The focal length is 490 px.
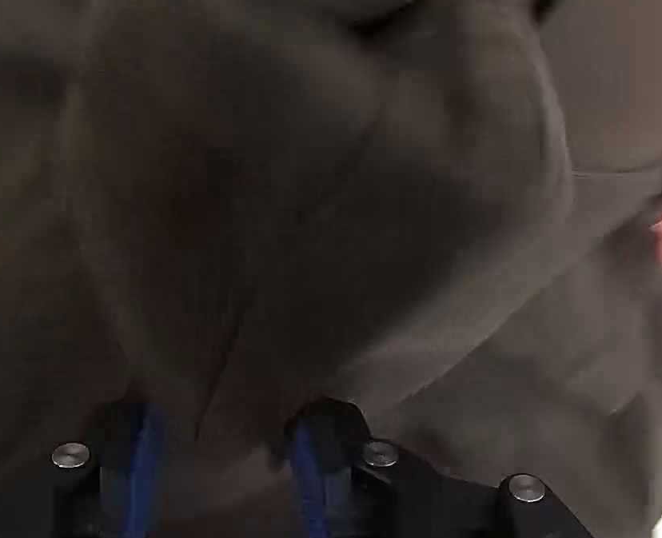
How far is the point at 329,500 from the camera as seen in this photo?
7.6cm

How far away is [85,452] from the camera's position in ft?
0.244

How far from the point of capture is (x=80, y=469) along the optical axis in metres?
0.070

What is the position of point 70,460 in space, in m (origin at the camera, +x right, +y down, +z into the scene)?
(-0.042, 0.034, 0.071)

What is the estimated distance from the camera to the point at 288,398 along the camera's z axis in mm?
102

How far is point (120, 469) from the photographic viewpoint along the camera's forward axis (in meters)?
0.072

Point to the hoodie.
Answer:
(220, 153)

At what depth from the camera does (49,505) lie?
0.196 ft

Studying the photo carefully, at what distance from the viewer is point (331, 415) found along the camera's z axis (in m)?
0.098

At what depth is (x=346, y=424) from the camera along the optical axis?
9.5cm

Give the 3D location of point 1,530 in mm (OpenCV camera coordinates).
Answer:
(-45, 40, 52)
